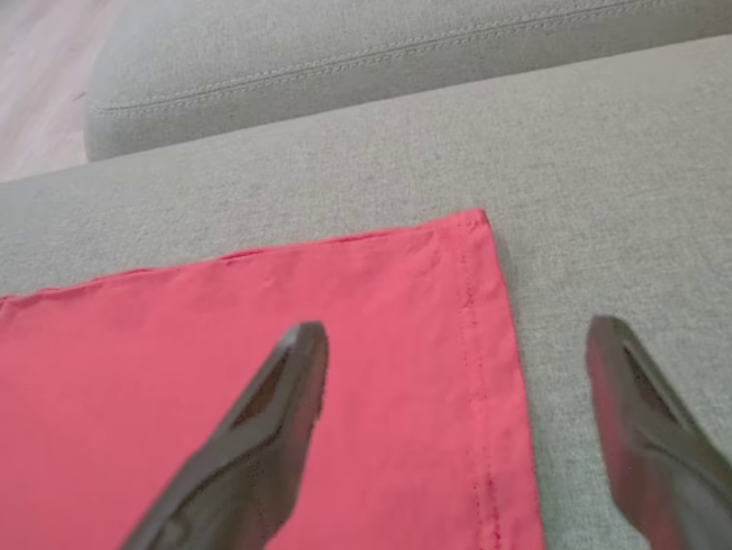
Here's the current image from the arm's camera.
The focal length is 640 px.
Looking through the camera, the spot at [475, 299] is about 22.1 centimetres away.
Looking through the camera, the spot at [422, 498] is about 17.8 centimetres away.
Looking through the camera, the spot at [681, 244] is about 21.9 centimetres away.
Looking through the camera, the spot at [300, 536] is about 17.8 centimetres away.
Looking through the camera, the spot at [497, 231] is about 24.6 centimetres away.
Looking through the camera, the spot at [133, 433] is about 22.1 centimetres away.
